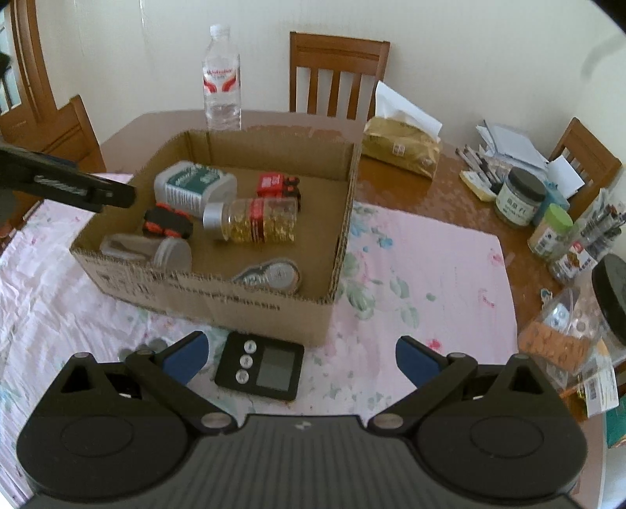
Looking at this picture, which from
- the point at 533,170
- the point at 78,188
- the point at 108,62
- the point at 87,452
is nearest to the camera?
the point at 87,452

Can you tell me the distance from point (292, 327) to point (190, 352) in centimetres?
11.9

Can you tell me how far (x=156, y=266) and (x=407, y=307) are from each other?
0.787 feet

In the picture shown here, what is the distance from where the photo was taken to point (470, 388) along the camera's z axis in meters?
0.077

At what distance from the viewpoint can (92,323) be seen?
0.250m

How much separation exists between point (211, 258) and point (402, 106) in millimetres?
350

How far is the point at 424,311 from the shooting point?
0.911 ft

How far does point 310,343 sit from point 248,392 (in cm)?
6.7

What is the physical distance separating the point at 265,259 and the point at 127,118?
1632mm

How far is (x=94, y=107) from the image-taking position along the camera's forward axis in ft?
4.033

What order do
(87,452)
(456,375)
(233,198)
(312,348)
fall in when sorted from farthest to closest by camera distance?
(233,198)
(312,348)
(456,375)
(87,452)

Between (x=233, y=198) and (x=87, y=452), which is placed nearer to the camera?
(x=87, y=452)

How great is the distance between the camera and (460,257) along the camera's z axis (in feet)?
1.067

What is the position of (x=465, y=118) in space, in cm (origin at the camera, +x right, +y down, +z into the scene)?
(71.1, -65.6, 101.2)

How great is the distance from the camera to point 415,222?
36.1 centimetres

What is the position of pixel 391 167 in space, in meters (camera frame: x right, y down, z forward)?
(0.146, -0.166, 0.448)

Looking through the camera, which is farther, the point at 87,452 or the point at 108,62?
the point at 108,62

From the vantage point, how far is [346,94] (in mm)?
1027

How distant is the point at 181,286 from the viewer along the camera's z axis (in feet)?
0.691

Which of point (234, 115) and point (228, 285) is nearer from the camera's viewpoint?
point (228, 285)

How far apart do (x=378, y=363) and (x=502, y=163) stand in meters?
0.528

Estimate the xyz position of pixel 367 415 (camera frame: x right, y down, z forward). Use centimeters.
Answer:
(5.3, 12.1, 21.4)

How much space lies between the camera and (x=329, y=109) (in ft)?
3.545
